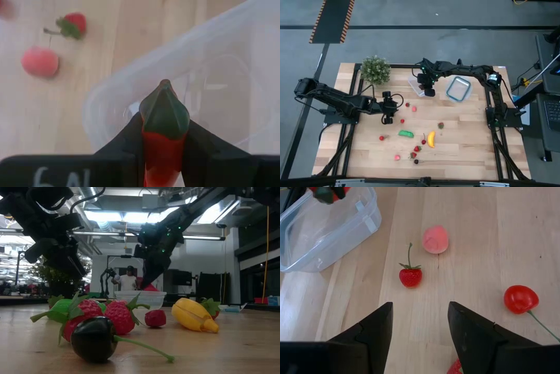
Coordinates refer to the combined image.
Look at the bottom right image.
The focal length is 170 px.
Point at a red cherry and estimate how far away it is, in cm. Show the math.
Pixel: (521, 299)
Edges: (514, 285), (526, 312)
Apparent span = sqrt((526 - 514)**2 + (312 - 285)**2) = 30 px
Real span ~ 2.5 cm
Distance from the camera = focal length * real span / apparent span = 170 * 2.5 / 30 = 14.2 cm
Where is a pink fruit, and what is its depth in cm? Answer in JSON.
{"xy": [436, 239], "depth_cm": 19.1}
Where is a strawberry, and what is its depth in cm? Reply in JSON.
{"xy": [410, 277], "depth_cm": 19.5}
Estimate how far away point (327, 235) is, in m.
0.297
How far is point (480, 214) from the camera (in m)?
0.205
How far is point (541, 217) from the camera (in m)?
0.179
